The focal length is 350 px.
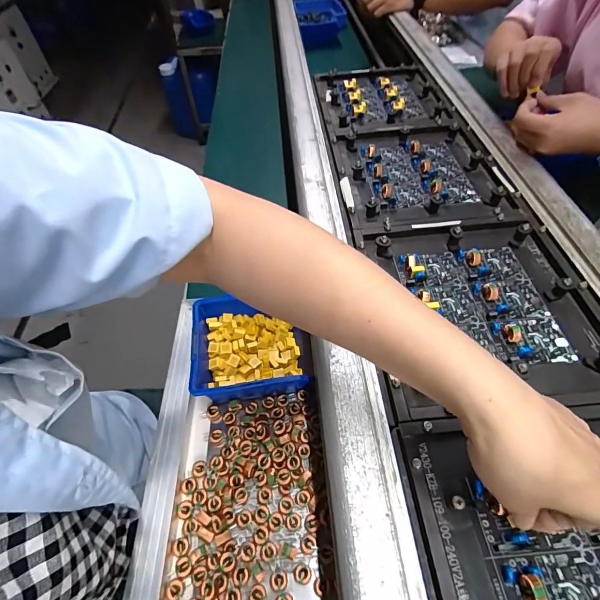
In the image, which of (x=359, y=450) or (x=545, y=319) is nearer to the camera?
(x=359, y=450)

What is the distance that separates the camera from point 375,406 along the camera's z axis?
27.8 centimetres

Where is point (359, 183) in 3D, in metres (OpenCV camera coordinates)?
(0.080, -0.157, 0.473)

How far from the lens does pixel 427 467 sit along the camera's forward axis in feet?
0.85

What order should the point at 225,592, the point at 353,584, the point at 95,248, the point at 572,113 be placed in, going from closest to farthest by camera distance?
the point at 95,248 < the point at 353,584 < the point at 225,592 < the point at 572,113

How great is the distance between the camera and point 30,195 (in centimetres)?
14.2

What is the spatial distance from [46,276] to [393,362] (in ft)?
0.58

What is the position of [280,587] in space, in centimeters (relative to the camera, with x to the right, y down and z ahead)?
(-1.7, 24.3, 29.8)

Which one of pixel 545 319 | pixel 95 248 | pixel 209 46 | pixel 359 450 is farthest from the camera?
pixel 209 46

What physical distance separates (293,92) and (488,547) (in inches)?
26.37

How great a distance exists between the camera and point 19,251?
14.7 centimetres

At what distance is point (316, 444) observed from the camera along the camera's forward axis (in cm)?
35.5

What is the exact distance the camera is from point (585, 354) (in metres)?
0.30

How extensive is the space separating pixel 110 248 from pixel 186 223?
0.136ft

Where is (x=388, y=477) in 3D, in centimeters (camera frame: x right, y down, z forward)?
(6.2, 12.6, 24.8)

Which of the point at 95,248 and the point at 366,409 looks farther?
the point at 366,409

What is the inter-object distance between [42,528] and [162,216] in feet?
0.53

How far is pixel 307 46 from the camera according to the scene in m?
1.02

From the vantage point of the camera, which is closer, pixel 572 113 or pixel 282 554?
pixel 282 554

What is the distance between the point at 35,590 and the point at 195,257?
0.577 feet

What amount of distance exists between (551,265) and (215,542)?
1.398 ft

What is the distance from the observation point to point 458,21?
0.97 m

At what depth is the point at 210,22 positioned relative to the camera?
1.61 m
